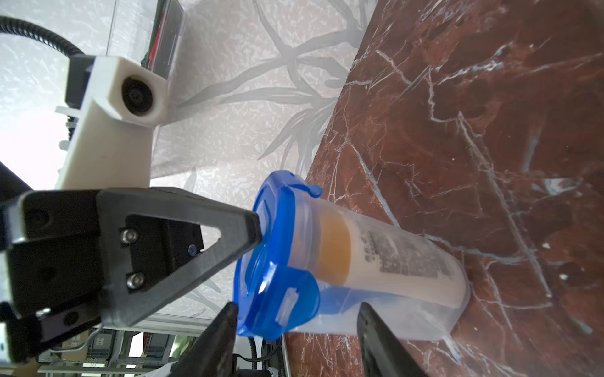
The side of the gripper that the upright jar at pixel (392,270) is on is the right.
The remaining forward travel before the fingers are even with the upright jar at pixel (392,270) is 27 millimetres.
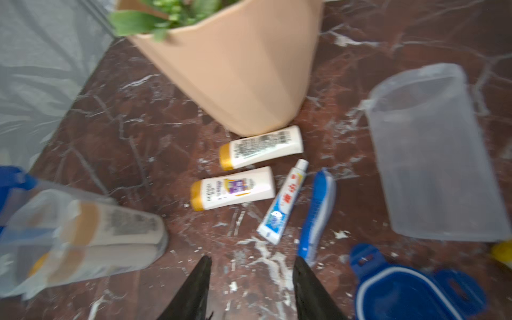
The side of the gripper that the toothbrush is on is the right.
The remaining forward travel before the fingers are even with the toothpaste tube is 120 millimetres.
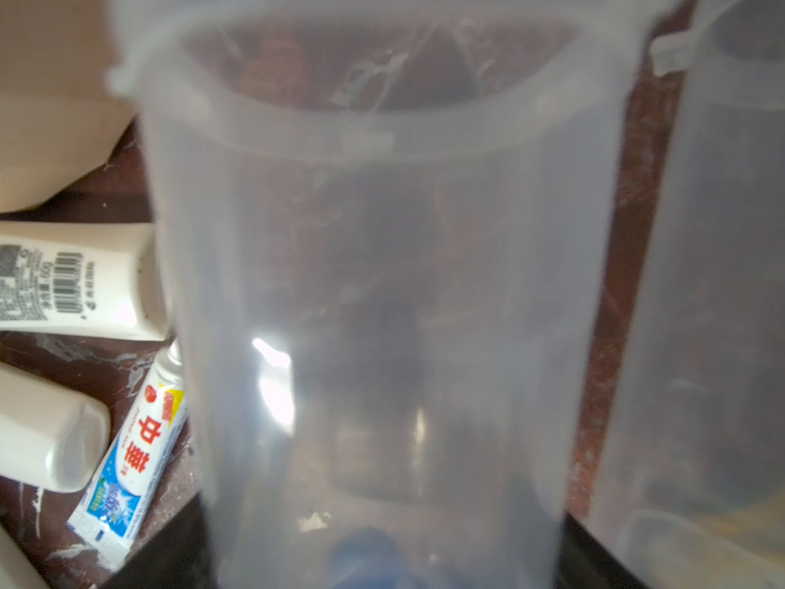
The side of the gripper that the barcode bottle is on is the left.
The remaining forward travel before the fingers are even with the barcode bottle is 38 millimetres.
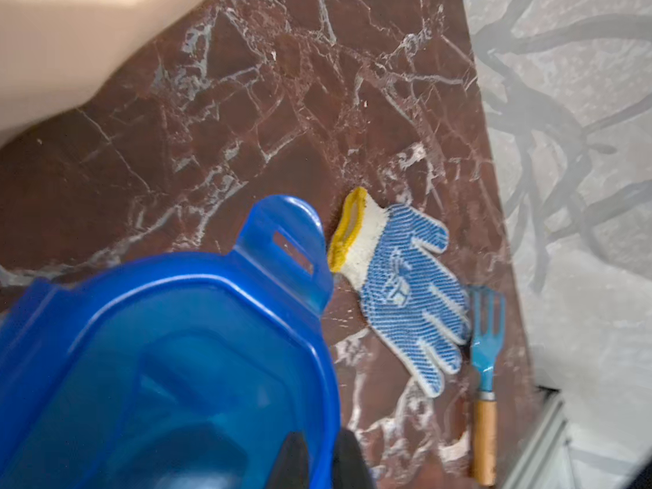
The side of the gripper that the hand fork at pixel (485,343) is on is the right.
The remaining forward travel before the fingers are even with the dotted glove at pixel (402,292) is 233 millimetres.
